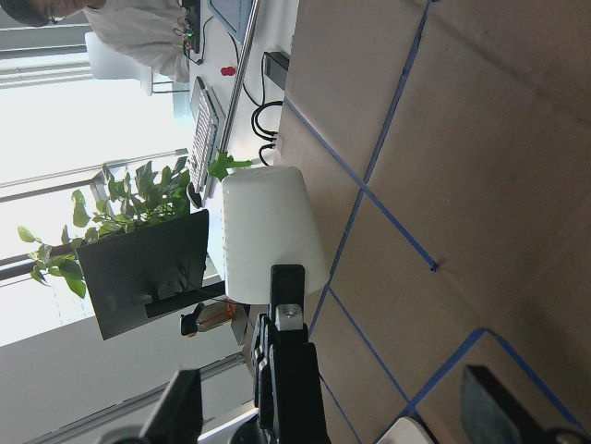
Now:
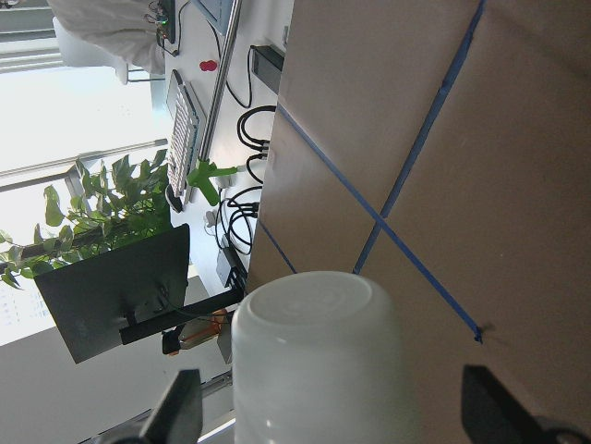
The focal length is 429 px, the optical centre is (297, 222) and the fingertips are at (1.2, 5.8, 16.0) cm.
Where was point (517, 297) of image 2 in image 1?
[459, 233]
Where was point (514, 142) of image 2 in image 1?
[451, 113]
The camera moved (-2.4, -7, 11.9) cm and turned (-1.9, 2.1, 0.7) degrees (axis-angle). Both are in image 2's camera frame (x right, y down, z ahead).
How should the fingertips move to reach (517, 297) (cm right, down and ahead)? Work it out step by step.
Match in image 1: (459, 233)
Lens distortion: small
Corrected for the turn = (459, 233) rotated by (1.9, -2.1, -0.7) degrees = (441, 217)
Disparity in y = 217 - 297 = -80 px
Pixels from centre = 217 - 222 = -5 px
Depth = (focal length * move down - pixels from centre * move ahead) / disparity = (429 * (-7) - (-5) * 11.9) / (-80) = (-3003 - (-59.5)) / (-80) = -2943.5 / (-80) = 36.8 cm
Right of the camera = (x - centre x) * depth / focal length = (517 - 297) * 36.8 / 429 = 18.9 cm
Down from the camera = (y - centre y) * depth / focal length = (297 - 222) * 36.8 / 429 = 6.4 cm
Offset = (right, down, depth) - fingertips = (18.9, 6.4, 36.8) - (1.2, 5.8, 16.0) = (17.7, 0.6, 20.8) cm
Between the fingers? no
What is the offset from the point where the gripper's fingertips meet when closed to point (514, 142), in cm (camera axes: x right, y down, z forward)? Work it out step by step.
Match in image 1: (451, 113)
Lens distortion: small
Corrected for the turn = (451, 113) rotated by (1.9, -2.1, -0.7) degrees = (433, 97)
Disparity in x = 433 - 514 = -81 px
Pixels from centre = 433 - 297 = 136 px
Depth = (focal length * move right - pixels from centre * move ahead) / disparity = (429 * (-2.4) - 136 * 11.9) / (-81) = (-1029.6 - 1618.4) / (-81) = -2648 / (-81) = 32.7 cm
Right of the camera = (x - centre x) * depth / focal length = (514 - 297) * 32.7 / 429 = 16.5 cm
Down from the camera = (y - centre y) * depth / focal length = (142 - 222) * 32.7 / 429 = -6.1 cm
Offset = (right, down, depth) - fingertips = (16.5, -6.1, 32.7) - (1.2, 5.8, 16.0) = (15.3, -11.9, 16.7) cm
Between the fingers? no
